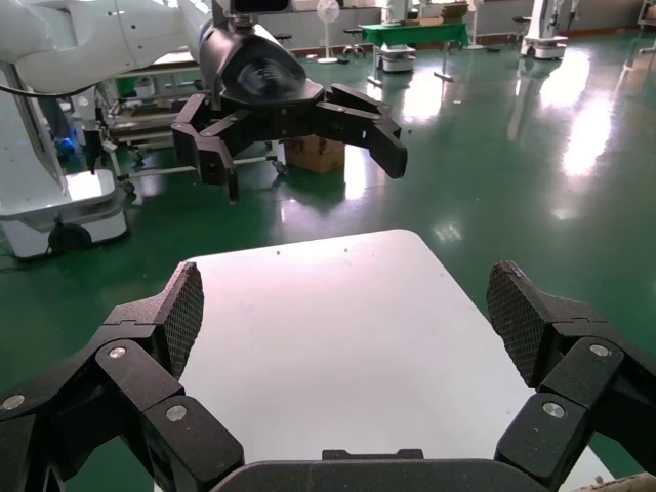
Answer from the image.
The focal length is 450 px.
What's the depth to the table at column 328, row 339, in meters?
0.793 meters

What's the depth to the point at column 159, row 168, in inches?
126.0 inches

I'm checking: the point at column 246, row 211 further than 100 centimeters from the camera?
Yes

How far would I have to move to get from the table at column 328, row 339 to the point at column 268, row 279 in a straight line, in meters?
0.217 meters

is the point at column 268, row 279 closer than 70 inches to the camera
Yes

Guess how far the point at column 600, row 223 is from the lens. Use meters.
2.473 meters

